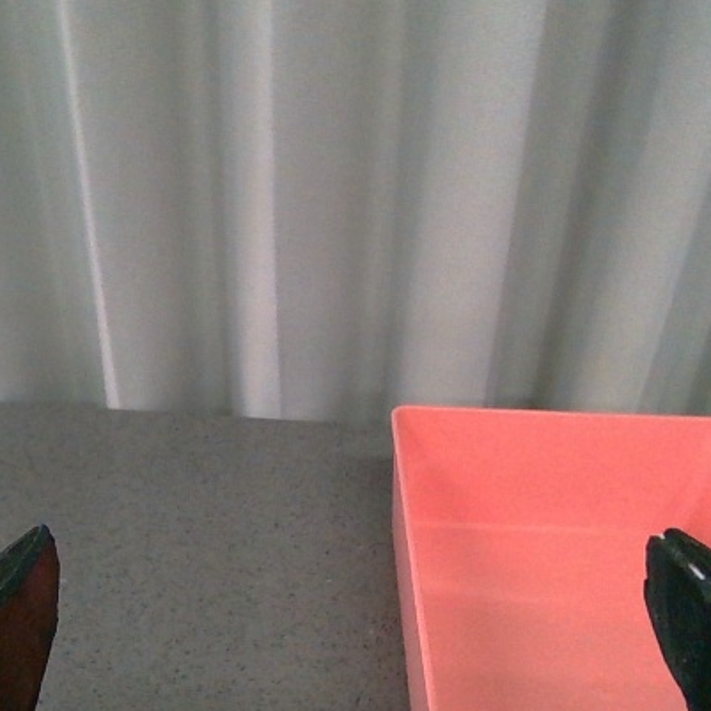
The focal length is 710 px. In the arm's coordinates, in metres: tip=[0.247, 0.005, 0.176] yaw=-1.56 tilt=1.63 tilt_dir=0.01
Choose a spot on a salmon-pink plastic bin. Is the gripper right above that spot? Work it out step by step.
Salmon-pink plastic bin: at (548, 701)
Spot straight below the gripper: below the picture
Gap right in the picture ≈ 0.142 m
Gap up in the picture ≈ 0.205 m
Picture right, in the arm's axes = (cos(yaw), sin(yaw)) = (cos(-1.56), sin(-1.56)) = (0.011, -1.000)
Picture up, in the arm's axes = (-sin(yaw), cos(yaw)) = (1.000, 0.011)
Move = gap right × picture right + gap up × picture up = 0.142 × (0.011, -1.000) + 0.205 × (1.000, 0.011) = (0.207, -0.140) m
New position = tip + move = (0.247, 0.005) + (0.207, -0.140) = (0.454, -0.135) m
Length of the move = √(0.207² + (-0.140)²) = 0.250 m
Lined up (within 0.02 m)? 0.250 ≥ 0.02, so no
